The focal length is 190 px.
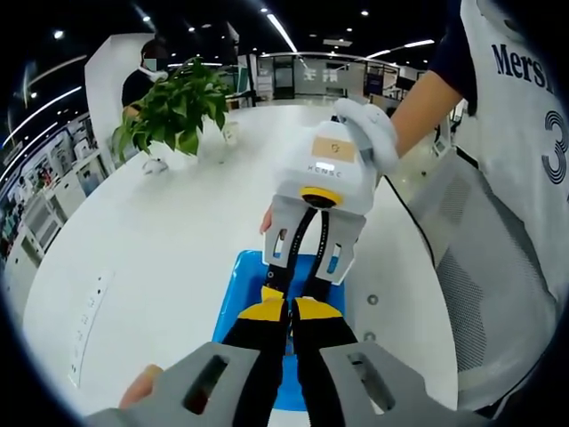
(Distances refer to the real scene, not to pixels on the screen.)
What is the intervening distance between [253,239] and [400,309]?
0.248 m

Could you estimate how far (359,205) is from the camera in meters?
0.118

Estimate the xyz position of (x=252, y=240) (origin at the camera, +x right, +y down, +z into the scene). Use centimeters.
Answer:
(-5.7, 4.3, 30.2)

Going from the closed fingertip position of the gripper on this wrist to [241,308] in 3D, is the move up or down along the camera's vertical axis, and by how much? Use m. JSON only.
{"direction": "down", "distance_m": 0.054}

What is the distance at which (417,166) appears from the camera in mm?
2122

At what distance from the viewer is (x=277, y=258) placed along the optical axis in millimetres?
165

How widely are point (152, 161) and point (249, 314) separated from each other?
67.4 centimetres

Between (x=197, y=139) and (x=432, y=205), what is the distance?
578 mm

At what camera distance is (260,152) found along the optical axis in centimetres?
58.2

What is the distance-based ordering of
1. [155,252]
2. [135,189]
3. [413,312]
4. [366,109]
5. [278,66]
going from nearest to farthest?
1. [366,109]
2. [413,312]
3. [155,252]
4. [135,189]
5. [278,66]

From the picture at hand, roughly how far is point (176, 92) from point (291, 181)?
17.68 inches

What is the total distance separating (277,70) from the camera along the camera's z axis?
473.2cm

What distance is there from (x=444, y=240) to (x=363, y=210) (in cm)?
28.6

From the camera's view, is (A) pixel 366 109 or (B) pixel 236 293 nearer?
(A) pixel 366 109

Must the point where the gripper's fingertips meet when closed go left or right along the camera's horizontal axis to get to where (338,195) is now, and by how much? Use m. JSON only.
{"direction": "right", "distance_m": 0.026}

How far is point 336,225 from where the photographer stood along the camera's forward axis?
0.159 meters

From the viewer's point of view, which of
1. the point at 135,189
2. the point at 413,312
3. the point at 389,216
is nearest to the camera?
the point at 413,312

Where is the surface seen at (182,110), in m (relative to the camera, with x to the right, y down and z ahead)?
(-0.237, -0.233, 0.327)

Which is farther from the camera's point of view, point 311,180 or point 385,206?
point 385,206

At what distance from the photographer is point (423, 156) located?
7.739ft

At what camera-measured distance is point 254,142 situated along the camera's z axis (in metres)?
0.665

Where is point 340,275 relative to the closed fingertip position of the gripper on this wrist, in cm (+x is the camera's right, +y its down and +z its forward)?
(4.2, -0.5, 3.8)

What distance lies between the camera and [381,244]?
28.3 cm

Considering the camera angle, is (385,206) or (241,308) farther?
(385,206)

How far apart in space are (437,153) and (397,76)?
320.2 cm

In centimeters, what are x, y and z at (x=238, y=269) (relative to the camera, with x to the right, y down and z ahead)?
(-5.6, 6.3, 20.0)

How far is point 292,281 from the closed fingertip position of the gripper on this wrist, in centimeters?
12.5
